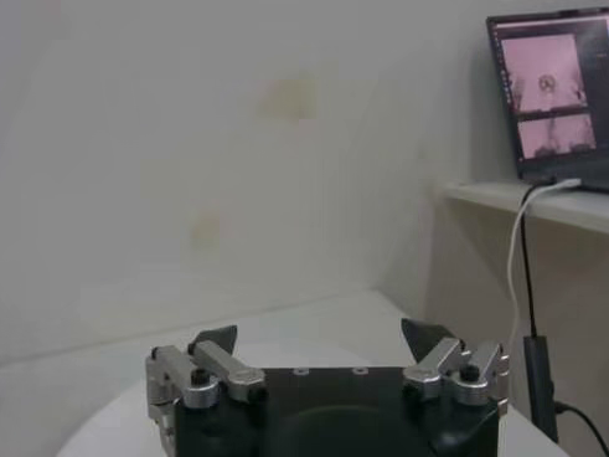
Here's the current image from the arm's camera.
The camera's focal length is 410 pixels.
Which has the larger distance to the camera, the laptop at (591, 87) or point (170, 178)? The laptop at (591, 87) sits farther back.
Could you estimate how far point (75, 37) is from the camera? Depth: 54.8 cm.
Would you say point (263, 235) sits under 43 cm away from the camera? Reply YES or NO. NO
